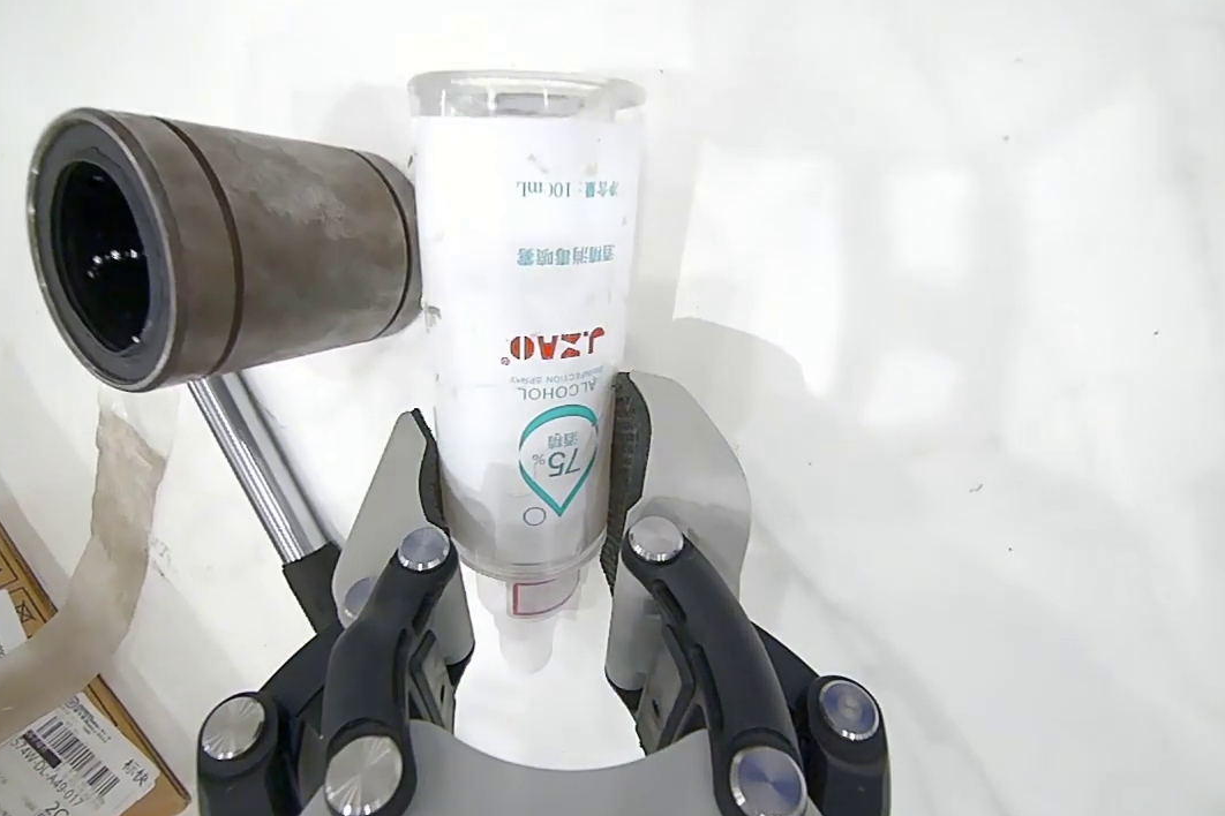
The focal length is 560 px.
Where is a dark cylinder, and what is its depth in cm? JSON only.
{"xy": [183, 249], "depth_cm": 9.2}
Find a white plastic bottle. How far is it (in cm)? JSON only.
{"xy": [527, 165], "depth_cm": 7.5}
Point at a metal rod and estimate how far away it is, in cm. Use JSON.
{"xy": [230, 409], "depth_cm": 19.3}
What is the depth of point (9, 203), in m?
0.235
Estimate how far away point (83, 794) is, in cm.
26.2
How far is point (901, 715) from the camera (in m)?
0.128
